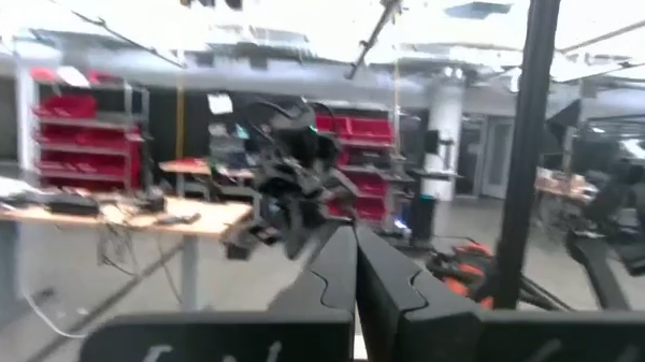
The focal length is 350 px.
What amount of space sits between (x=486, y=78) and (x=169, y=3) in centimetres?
431.6

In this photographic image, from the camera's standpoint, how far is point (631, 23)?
3707mm

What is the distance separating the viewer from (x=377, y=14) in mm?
3352

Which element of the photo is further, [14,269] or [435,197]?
[435,197]

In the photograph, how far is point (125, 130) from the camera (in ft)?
15.30

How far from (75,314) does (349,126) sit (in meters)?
3.34

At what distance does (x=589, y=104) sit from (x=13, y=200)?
19.505 feet

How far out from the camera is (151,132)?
4.92 meters

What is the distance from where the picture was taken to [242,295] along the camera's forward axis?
281.3 centimetres

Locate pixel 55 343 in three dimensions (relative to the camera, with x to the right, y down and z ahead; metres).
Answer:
(-1.631, 0.991, 2.091)

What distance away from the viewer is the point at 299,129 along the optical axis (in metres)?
0.50

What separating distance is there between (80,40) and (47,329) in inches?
163.91

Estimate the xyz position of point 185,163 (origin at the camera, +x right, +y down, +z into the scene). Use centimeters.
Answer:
(-184.4, -23.0, 467.3)

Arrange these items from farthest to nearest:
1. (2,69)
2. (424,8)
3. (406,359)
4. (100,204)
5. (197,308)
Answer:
(2,69) → (424,8) → (197,308) → (100,204) → (406,359)

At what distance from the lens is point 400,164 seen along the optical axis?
4483 millimetres

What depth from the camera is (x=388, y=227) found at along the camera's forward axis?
4324 mm

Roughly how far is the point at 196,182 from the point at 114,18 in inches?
89.17

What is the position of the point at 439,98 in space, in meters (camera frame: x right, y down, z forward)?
(1.656, -1.175, 4.940)

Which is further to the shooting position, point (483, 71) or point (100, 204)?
point (483, 71)

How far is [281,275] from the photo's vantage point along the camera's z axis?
10.690ft

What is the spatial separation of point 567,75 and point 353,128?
288.3cm

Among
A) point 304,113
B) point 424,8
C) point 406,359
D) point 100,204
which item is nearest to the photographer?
point 406,359

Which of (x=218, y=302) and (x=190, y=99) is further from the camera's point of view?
(x=190, y=99)
